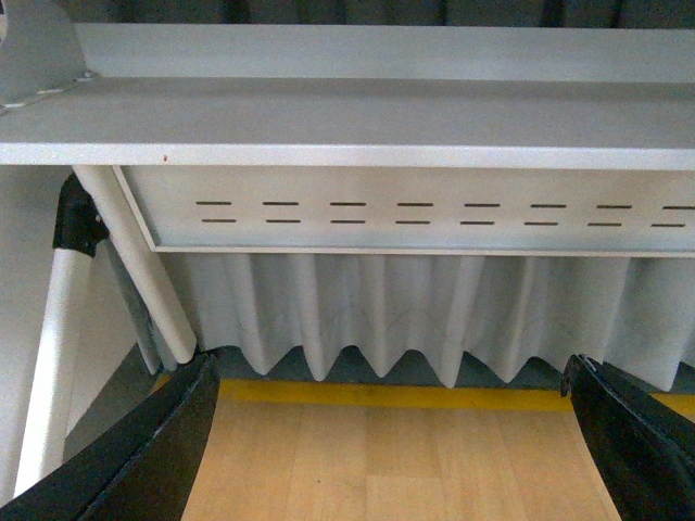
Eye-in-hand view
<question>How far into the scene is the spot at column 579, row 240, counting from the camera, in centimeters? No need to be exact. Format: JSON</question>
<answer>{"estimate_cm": 60}</answer>
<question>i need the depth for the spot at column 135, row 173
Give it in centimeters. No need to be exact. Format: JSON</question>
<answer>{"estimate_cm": 51}</answer>
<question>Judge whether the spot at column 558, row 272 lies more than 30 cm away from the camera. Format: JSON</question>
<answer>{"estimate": true}</answer>
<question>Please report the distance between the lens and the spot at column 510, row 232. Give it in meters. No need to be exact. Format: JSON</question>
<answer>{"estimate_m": 0.59}</answer>
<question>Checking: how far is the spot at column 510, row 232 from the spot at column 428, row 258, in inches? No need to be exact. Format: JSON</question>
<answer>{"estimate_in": 5}</answer>
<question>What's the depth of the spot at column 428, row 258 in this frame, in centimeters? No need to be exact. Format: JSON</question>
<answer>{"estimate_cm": 65}</answer>
